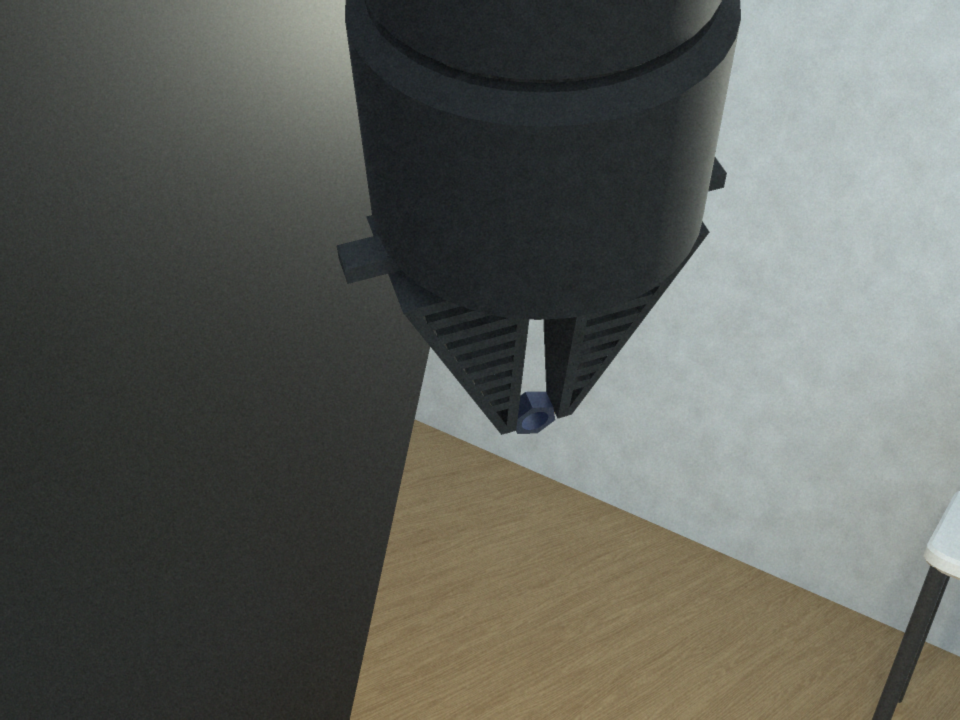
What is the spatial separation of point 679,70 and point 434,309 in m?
0.09

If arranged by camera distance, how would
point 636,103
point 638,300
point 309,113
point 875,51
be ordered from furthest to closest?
point 875,51
point 309,113
point 638,300
point 636,103

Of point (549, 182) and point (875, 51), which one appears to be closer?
point (549, 182)

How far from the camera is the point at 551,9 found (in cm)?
18.5

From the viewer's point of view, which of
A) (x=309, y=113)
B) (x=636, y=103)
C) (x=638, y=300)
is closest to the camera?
(x=636, y=103)

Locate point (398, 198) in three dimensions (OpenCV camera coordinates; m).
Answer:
(-0.017, -0.035, 0.233)

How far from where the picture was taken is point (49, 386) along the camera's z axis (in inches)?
18.14

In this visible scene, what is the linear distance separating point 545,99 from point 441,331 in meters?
0.09

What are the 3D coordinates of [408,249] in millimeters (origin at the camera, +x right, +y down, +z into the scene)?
(-16, -25, 243)

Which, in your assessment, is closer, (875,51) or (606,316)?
(606,316)

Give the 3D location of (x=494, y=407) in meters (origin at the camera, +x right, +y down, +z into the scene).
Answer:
(0.004, 0.014, 0.317)

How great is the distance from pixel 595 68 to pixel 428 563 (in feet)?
7.09

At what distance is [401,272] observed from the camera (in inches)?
10.47

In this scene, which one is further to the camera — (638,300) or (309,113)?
(309,113)

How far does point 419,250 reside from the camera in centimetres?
23.9

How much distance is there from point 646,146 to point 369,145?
6.1cm

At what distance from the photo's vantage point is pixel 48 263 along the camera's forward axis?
44.0 cm

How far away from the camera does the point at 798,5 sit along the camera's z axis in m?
2.40

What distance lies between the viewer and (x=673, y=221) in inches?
9.21

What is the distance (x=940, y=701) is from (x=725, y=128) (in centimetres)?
132.7

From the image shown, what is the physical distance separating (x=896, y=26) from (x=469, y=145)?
2379 millimetres

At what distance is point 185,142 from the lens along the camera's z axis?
0.47m

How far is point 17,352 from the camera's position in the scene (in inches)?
17.48
